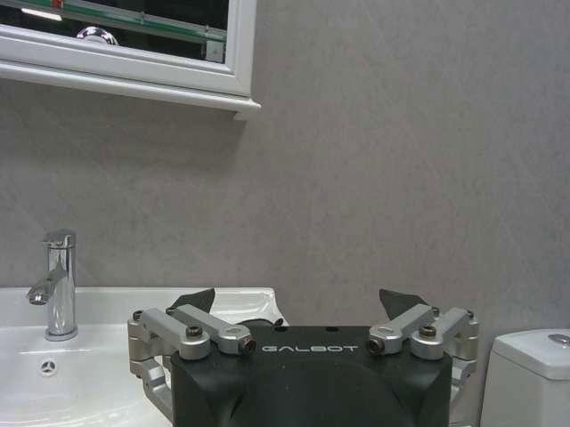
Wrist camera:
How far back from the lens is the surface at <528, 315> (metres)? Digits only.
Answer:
1.048
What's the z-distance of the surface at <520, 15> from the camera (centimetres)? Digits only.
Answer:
92.7
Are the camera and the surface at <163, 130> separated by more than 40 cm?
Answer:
Yes
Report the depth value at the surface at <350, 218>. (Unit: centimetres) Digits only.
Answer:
84.7
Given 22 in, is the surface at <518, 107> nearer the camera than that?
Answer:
No
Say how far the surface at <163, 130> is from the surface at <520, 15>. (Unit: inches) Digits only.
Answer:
38.5
